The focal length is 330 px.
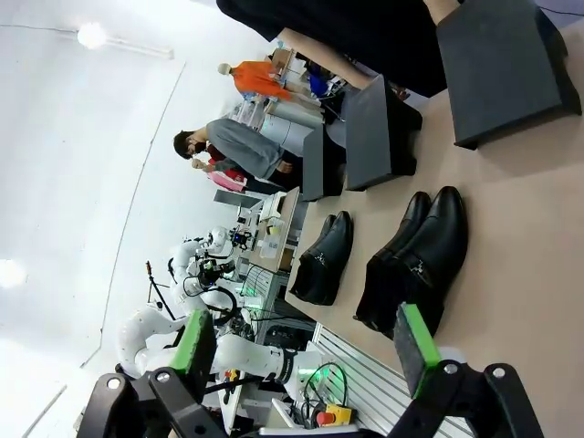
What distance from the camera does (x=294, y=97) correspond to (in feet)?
13.139

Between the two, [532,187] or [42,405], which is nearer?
[532,187]

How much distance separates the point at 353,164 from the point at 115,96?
5.703 m

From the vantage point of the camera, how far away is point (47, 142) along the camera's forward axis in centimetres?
441.6

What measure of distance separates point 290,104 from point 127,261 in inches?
134.83

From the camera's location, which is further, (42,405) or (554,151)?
(42,405)

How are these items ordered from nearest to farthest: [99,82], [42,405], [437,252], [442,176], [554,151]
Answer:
[554,151] < [437,252] < [442,176] < [42,405] < [99,82]

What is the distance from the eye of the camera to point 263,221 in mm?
2742

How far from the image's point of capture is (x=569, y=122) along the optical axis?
32.1cm

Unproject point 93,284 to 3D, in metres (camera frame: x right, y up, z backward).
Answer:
(-3.138, -0.926, -4.507)

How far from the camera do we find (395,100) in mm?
691

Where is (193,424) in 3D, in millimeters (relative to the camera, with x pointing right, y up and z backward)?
(-26, -53, -74)

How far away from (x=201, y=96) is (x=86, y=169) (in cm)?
243.0

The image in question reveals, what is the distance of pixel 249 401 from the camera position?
6.751 ft

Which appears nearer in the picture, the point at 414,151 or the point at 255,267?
the point at 414,151

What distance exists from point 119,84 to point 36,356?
4.687 m

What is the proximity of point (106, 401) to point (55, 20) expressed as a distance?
6.947 metres

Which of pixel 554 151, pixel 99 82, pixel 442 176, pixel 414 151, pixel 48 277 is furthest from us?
pixel 99 82

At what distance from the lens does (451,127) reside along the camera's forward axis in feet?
1.951

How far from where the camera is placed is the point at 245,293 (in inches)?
110.37

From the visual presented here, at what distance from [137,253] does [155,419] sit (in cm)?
536.2

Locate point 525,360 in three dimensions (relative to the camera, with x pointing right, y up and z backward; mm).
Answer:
(288, -168, -313)

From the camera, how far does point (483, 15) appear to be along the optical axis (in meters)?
0.392
